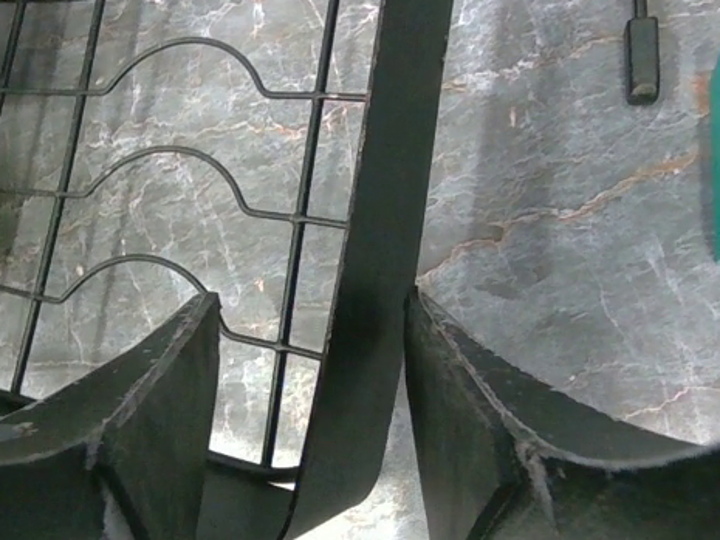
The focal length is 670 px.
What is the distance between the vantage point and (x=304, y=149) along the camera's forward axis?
0.217 metres

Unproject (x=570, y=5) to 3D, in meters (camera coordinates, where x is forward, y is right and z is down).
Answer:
(0.197, 0.062, -0.078)

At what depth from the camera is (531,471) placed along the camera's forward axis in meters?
0.064

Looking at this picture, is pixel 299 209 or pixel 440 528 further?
pixel 299 209

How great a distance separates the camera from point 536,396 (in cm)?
9.1

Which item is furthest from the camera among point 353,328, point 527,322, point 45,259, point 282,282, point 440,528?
point 45,259

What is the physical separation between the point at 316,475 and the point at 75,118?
17.5 centimetres

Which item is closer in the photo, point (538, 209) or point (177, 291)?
point (538, 209)

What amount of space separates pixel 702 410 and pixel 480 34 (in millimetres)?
121

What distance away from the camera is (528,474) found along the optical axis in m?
0.065

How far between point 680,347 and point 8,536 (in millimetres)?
164

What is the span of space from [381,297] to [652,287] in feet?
0.235

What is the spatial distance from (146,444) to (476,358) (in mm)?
50

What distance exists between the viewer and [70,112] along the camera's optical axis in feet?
0.824

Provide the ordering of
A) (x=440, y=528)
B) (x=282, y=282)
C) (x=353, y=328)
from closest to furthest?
(x=440, y=528), (x=353, y=328), (x=282, y=282)

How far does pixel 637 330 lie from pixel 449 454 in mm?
99

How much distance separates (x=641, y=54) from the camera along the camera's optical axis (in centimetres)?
17.4

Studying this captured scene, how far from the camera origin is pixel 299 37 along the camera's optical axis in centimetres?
22.4

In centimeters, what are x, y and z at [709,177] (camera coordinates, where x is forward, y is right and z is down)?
(17.9, 9.1, -2.5)

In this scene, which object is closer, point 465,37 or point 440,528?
point 440,528

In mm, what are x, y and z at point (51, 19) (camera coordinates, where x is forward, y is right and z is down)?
(262, -127, -103)

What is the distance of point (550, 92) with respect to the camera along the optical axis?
0.640ft

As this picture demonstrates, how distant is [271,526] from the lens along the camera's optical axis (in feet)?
0.513
